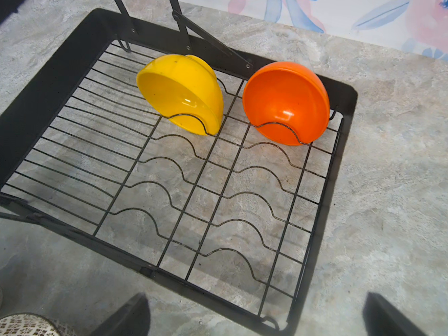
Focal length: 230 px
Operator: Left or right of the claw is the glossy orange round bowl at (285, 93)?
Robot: Right.
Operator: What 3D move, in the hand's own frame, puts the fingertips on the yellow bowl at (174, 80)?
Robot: You'd move 9.5 cm left, 6.1 cm up and 22.7 cm forward.
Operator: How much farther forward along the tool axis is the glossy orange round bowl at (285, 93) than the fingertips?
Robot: The glossy orange round bowl at (285, 93): 23.8 cm.
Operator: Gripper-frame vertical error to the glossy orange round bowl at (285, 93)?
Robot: 4.6 cm up.
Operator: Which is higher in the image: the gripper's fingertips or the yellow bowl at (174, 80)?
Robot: The yellow bowl at (174, 80) is higher in the image.
